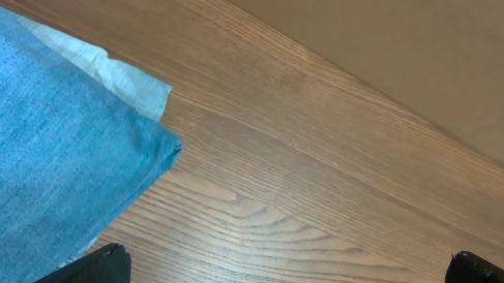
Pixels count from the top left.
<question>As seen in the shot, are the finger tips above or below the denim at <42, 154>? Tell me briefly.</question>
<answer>The finger tips appear below the denim at <42, 154> in the shot.</answer>
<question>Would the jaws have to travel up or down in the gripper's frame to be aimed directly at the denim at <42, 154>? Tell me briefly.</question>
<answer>It's down in the gripper's frame.</answer>
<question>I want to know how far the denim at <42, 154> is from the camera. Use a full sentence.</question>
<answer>Along the camera's viewing axis, the denim at <42, 154> is 274 mm out.</answer>
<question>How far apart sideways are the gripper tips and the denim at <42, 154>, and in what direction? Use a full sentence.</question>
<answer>The TCP must translate sideways to align with the denim at <42, 154>, by 203 mm left.</answer>
